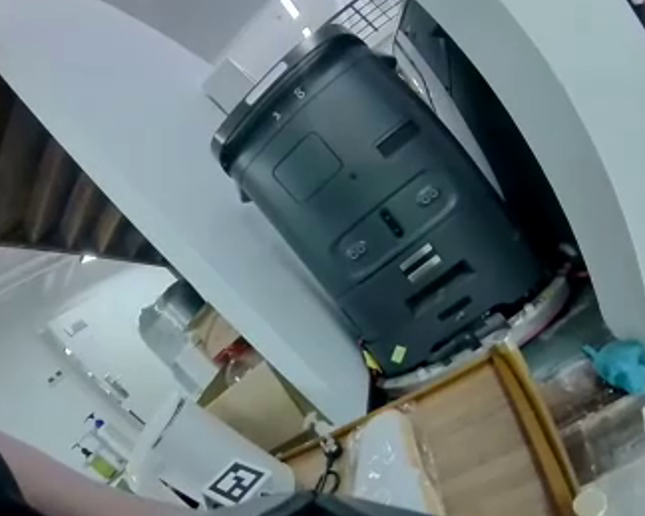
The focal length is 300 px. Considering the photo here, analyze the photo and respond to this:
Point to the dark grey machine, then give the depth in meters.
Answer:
(369, 210), 0.809 meters

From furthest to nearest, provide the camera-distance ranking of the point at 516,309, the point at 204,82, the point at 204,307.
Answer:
the point at 204,82
the point at 204,307
the point at 516,309

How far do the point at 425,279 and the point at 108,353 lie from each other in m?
3.041

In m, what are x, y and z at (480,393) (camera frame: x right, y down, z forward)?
(0.208, 0.164, 0.333)

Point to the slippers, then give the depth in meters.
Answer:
(385, 461), 0.312 meters

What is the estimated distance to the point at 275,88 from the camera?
74.4 cm

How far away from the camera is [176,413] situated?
39.4 centimetres

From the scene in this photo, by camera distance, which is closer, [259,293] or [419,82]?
[259,293]

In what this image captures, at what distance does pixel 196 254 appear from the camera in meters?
0.796

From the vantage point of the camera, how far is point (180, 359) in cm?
142.7

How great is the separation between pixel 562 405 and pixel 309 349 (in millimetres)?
723

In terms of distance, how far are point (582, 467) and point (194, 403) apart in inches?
36.33

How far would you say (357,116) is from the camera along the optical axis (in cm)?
77.3

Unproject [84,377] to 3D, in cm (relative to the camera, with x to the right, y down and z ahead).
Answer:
(-230.3, 98.7, 228.2)

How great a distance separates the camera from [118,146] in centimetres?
85.0

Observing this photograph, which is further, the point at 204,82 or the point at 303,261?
the point at 204,82

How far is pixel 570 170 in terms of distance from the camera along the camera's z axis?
0.479m

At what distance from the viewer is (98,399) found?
2232 mm

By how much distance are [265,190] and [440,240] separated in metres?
0.494
